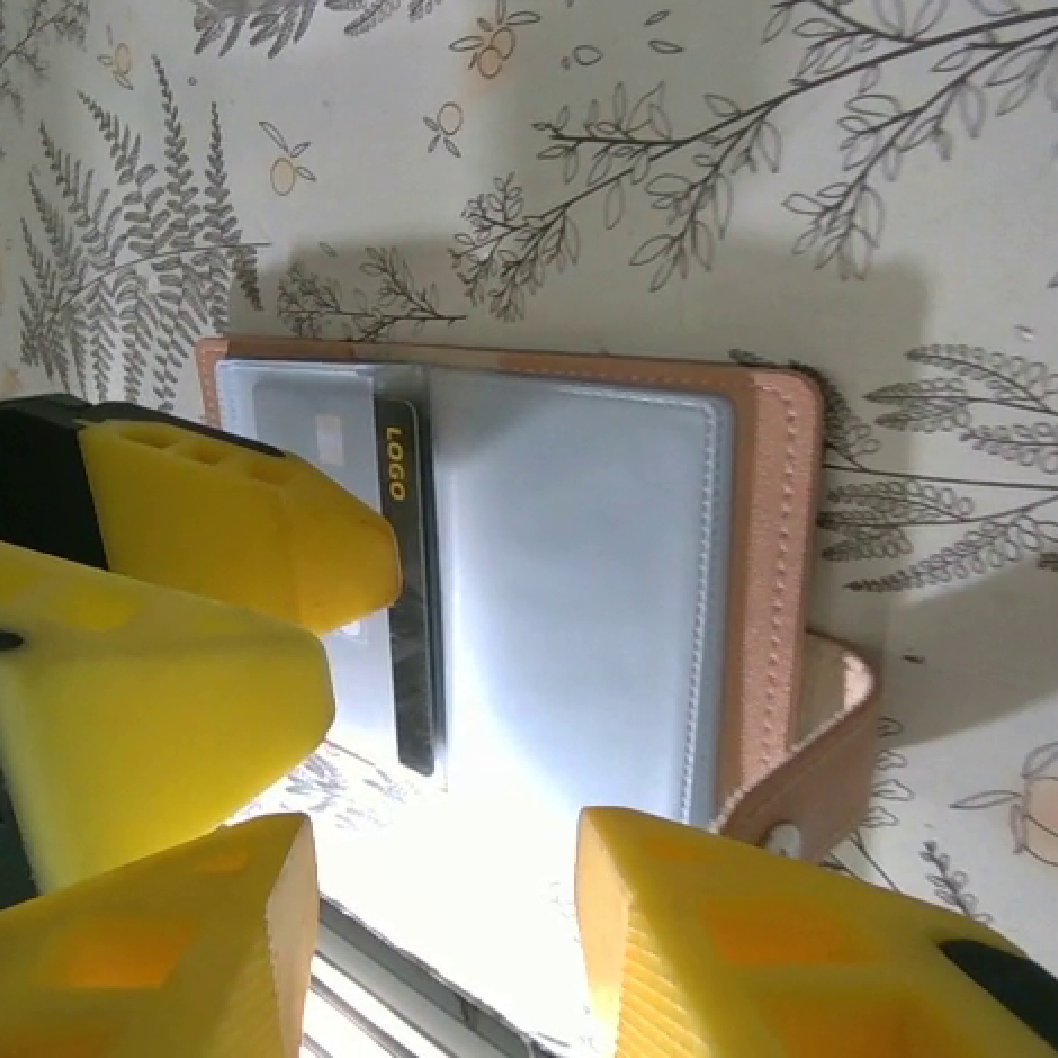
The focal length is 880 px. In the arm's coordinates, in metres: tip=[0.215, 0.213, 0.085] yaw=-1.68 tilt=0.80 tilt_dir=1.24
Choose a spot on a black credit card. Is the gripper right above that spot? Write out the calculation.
Black credit card: pixel (397, 417)
Where the gripper would land: (742, 656)
Error right in the image ≈ -0.074 m
Error up in the image ≈ 0.030 m
Image right, in the arm's axes = (cos(yaw), sin(yaw)) = (cos(-1.68), sin(-1.68)) = (-0.109, -0.994)
Image up, in the arm's axes = (-sin(yaw), cos(yaw)) = (0.994, -0.109)
Move = error right × image right + error up × image up = -0.074 × (-0.109, -0.994) + 0.030 × (0.994, -0.109) = (0.038, 0.070) m
Target = tip + move = (0.215, 0.213) + (0.038, 0.070) = (0.253, 0.283) m
Distance to move = √(0.038² + 0.070²) = 0.080 m
Lined up (within 0.02 m)? 0.080 ≥ 0.02, so no
